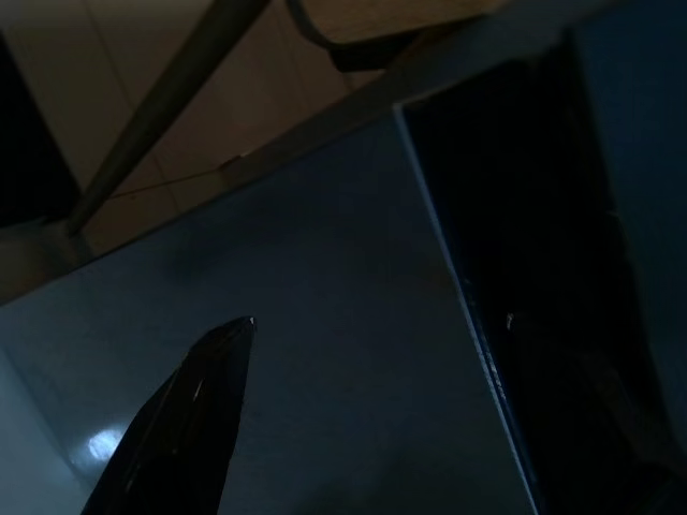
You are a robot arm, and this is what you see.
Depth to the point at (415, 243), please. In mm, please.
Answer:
117 mm
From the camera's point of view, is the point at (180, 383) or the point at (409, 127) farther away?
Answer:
the point at (409, 127)
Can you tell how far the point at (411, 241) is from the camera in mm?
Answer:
118 mm
